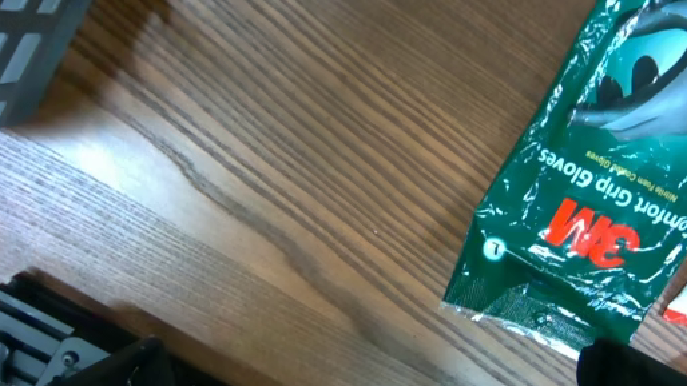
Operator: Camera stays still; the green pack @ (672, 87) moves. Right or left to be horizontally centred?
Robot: left
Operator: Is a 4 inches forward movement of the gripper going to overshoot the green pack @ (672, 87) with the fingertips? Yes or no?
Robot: No.
